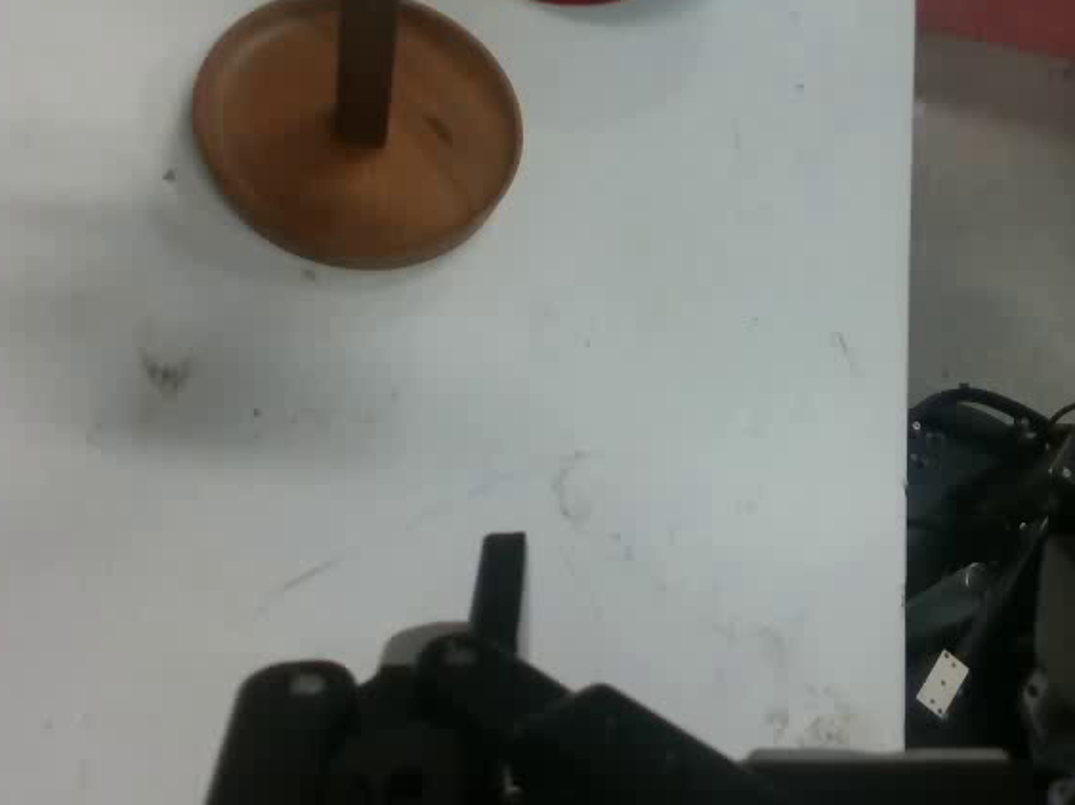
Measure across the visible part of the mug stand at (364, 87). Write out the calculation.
True size ≈ 14.1 cm
Edge pixels: (212, 169), (466, 33)
Apparent size = √((466 - 212)² + (169 - 33)²) = 288 px
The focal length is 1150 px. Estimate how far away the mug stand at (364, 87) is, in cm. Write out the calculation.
Depth = focal length · true size / apparent size = 1150 · 14.1 / 288 = 56.3 cm
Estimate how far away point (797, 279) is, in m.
0.57
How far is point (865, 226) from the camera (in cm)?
58.9
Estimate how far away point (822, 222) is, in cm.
58.5
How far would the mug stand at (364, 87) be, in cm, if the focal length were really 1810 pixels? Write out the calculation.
Depth = focal length · true size / apparent size = 1810 · 14.1 / 288 = 88.6 cm
